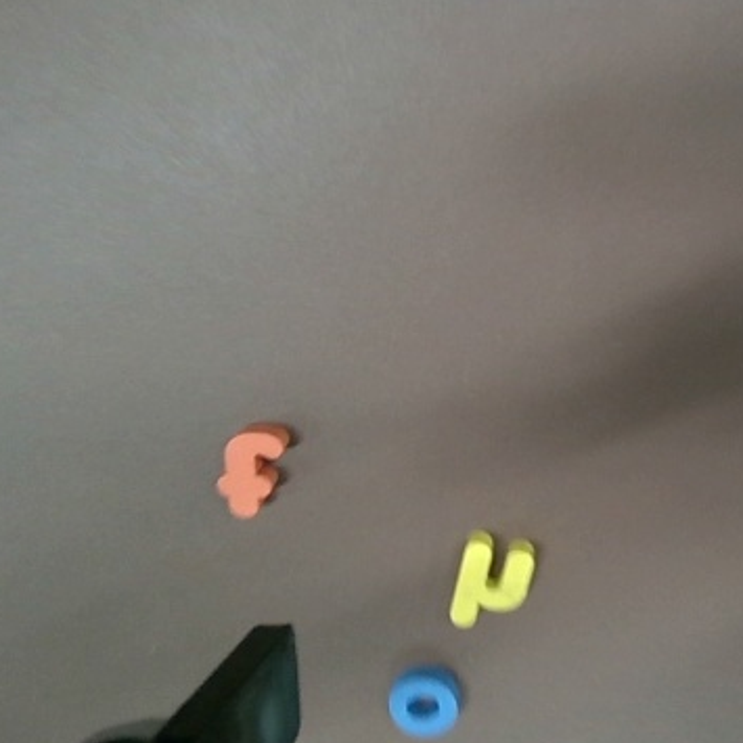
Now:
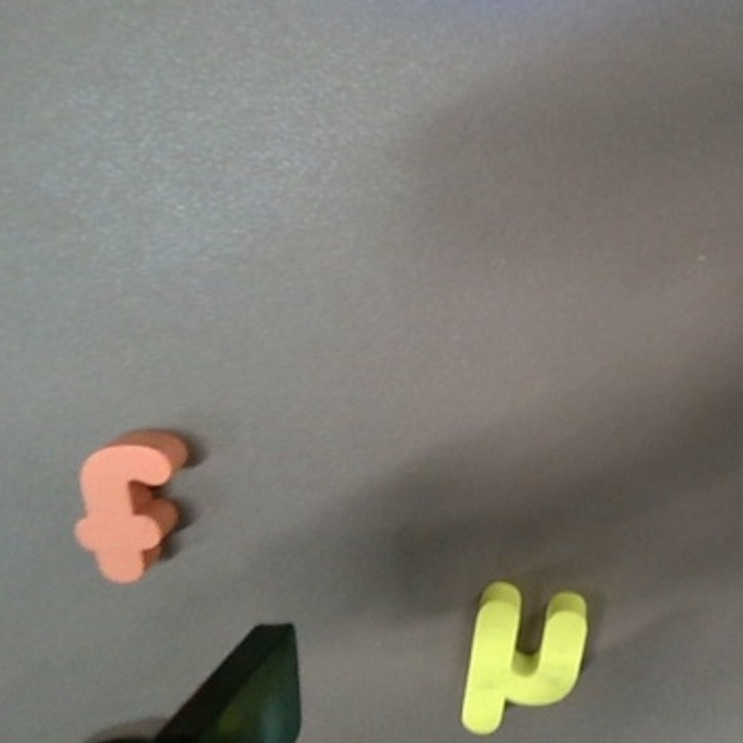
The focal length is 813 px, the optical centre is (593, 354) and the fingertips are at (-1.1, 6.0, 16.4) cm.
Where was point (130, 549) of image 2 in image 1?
[250, 497]
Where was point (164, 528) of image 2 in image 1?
[273, 483]
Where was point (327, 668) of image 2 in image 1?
[363, 579]
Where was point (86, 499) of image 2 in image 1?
[227, 464]
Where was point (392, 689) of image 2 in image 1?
[405, 595]
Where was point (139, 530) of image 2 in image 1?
[257, 485]
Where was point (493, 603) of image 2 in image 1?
[475, 545]
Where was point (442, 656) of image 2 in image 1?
[439, 573]
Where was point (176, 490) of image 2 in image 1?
[284, 461]
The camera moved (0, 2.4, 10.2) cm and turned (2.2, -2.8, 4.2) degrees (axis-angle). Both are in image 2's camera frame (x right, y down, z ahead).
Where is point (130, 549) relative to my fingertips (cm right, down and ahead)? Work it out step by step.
In image 1: (250, 497)
Lens distortion: small
With the camera's turn undone = (250, 497) rotated by (-2.2, 2.8, -4.2) degrees = (306, 549)
Shift in x = 306 - 130 = 176 px
Pixels from centre = 306 - 593 = -287 px
Depth = (focal length × move right - pixels from centre × move ahead) / shift = (813 × 0 - (-287) × 10.2) / 176 = (0 - (-2927.4)) / 176 = 2927.4 / 176 = 16.6 cm
Right of the camera = (x - centre x) × depth / focal length = (130 - 593) × 16.6 / 813 = -9.5 cm
Down from the camera = (y - centre y) × depth / focal length = (549 - 354) × 16.6 / 813 = 4.0 cm
From the fingertips = (right, down, depth) - fingertips = (-9.5, 4.0, 16.6) - (-1.1, 6.0, 16.4) = (-8.4, -2.0, 0.2) cm
Is that point where the fingertips would close? no
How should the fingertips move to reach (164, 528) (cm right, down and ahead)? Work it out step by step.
In image 1: (273, 483)
Lens distortion: small
With the camera's turn undone = (273, 483) rotated by (-2.2, 2.8, -4.2) degrees = (327, 534)
Shift in x = 327 - 164 = 163 px
Pixels from centre = 327 - 593 = -266 px
Depth = (focal length × move right - pixels from centre × move ahead) / shift = (813 × 0 - (-266) × 10.2) / 163 = (0 - (-2713.2)) / 163 = 2713.2 / 163 = 16.6 cm
Right of the camera = (x - centre x) × depth / focal length = (164 - 593) × 16.6 / 813 = -8.8 cm
Down from the camera = (y - centre y) × depth / focal length = (528 - 354) × 16.6 / 813 = 3.6 cm
From the fingertips = (right, down, depth) - fingertips = (-8.8, 3.6, 16.6) - (-1.1, 6.0, 16.4) = (-7.7, -2.4, 0.2) cm
Is that point where the fingertips would close? no
